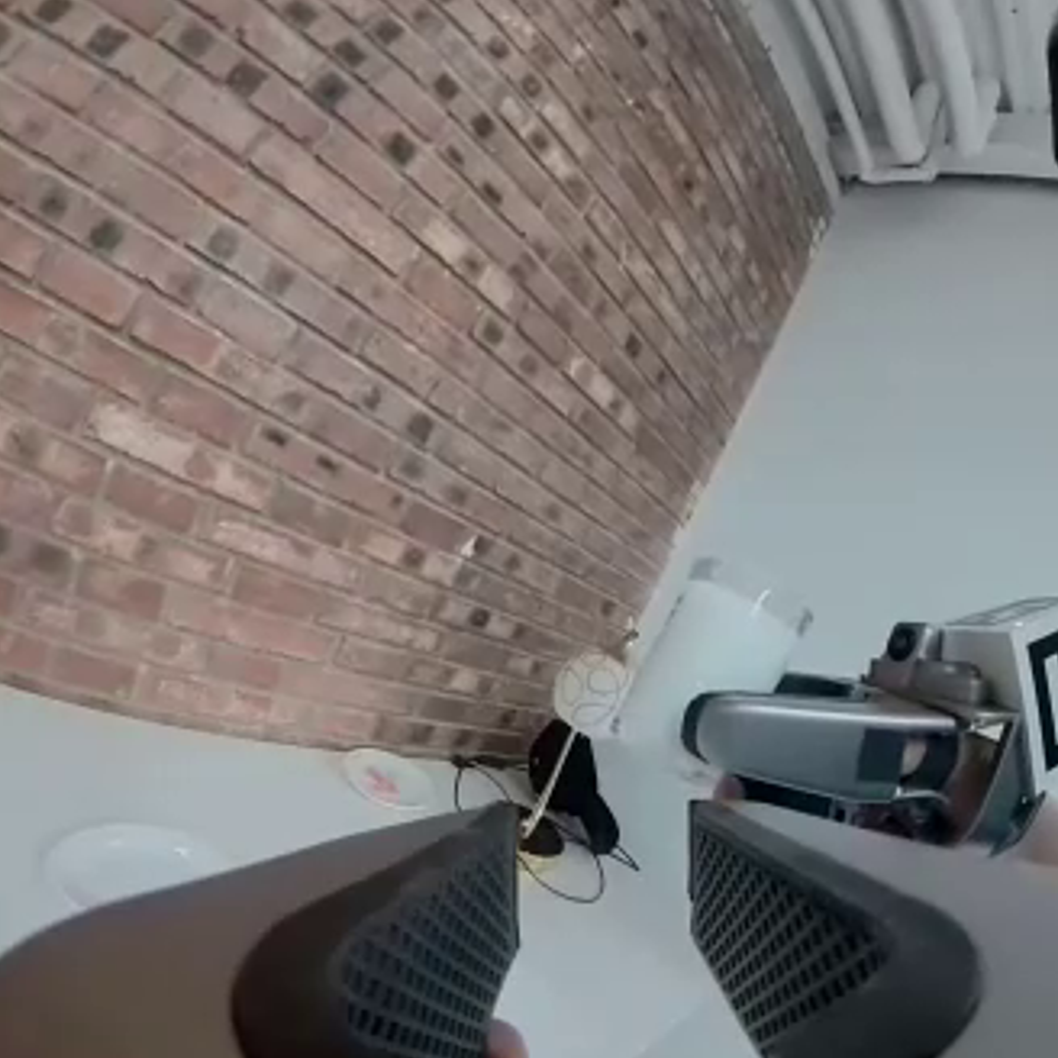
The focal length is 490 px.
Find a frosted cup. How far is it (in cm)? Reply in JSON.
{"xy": [730, 633], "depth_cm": 18.0}
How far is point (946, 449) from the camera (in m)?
0.916
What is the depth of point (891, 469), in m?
0.972
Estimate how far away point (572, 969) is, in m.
0.524
